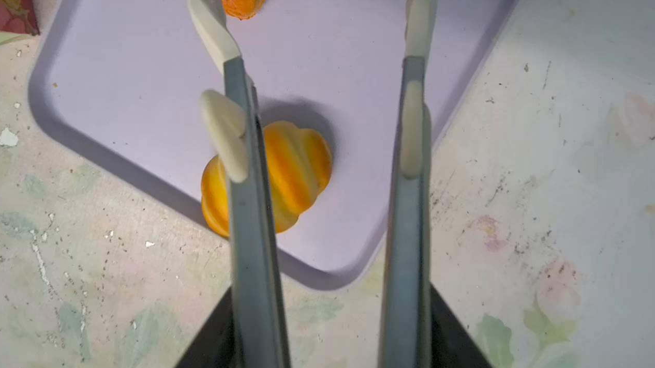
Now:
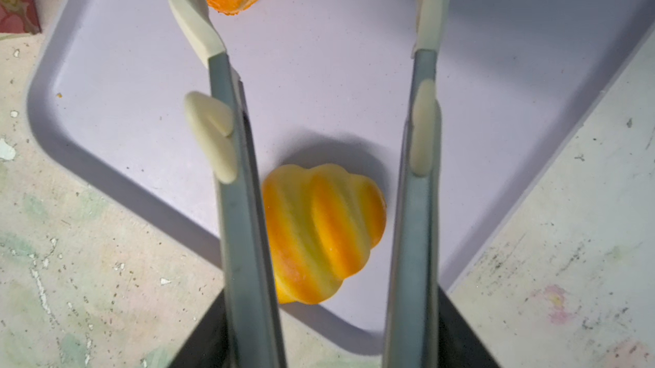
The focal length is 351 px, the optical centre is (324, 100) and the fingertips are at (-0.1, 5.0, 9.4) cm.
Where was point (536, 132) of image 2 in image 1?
[450, 81]
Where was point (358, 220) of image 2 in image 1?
[305, 164]
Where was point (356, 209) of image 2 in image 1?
[303, 154]
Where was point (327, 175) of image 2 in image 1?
[278, 129]
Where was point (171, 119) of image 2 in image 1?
[152, 98]
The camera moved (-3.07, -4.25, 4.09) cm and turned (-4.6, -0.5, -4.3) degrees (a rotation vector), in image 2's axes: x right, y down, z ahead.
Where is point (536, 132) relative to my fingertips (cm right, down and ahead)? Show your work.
Same point in image 1: (450, 81)
Lens distortion: small
Corrected for the turn = (450, 81) rotated by (4.6, 0.5, 4.3) degrees = (456, 62)
Parallax in x = 456 − 536 = -80 px
Pixels from centre = 456 − 324 = 132 px
Depth = (focal length × move right − pixels from centre × move ahead) ÷ parallax = (351 × (-3.07) − 132 × 4.09) ÷ (-80) = (-1077.57 − 539.88) ÷ (-80) = -1617.45 ÷ (-80) = 20.2 cm
Right of the camera ≈ 12.2 cm
Down from the camera ≈ 1.6 cm
From the fingertips = (right, down, depth) − fingertips = (12.2, 1.6, 20.2) − (-0.1, 5.0, 9.4) = (12.3, -3.4, 10.8) cm
Between the fingers? no
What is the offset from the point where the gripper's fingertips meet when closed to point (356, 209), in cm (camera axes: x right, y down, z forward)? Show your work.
Same point in image 1: (303, 154)
Lens distortion: small
Corrected for the turn = (303, 154) rotated by (4.6, 0.5, 4.3) degrees = (303, 124)
Parallax in y = 124 − 209 = -85 px
Pixels from centre = 124 − 100 = 24 px
Depth = (focal length × move down − pixels from centre × move ahead) ÷ parallax = (351 × (-4.25) − 24 × 4.09) ÷ (-85) = (-1491.75 − 98.16) ÷ (-85) = -1589.91 ÷ (-85) = 18.7 cm
Right of the camera ≈ 1.7 cm
Down from the camera ≈ 5.4 cm
From the fingertips = (right, down, depth) − fingertips = (1.7, 5.4, 18.7) − (-0.1, 5.0, 9.4) = (1.8, 0.4, 9.3) cm
Between the fingers? no
